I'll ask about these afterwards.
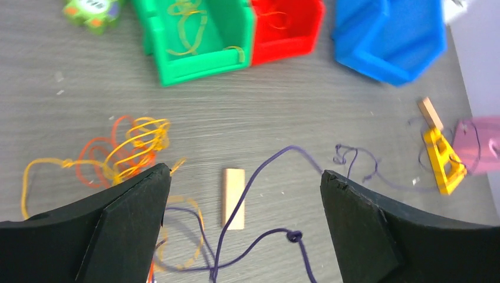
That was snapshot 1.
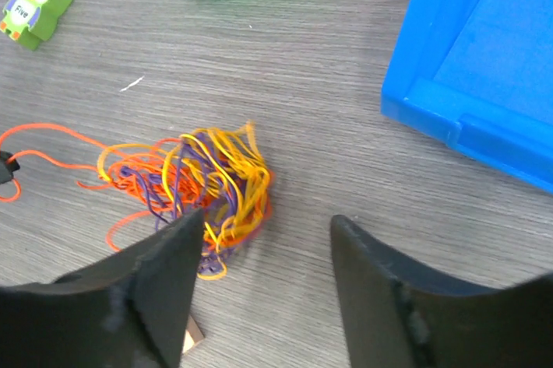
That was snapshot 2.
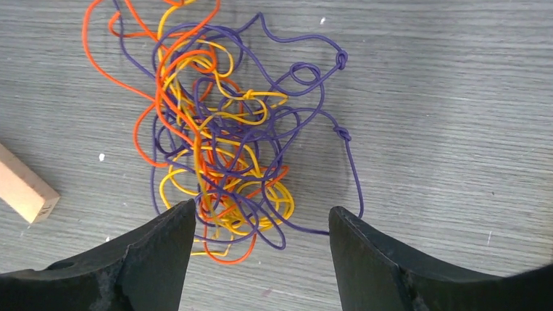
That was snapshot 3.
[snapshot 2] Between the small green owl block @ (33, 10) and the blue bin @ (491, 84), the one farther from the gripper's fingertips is the small green owl block.
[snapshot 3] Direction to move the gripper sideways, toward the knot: right.
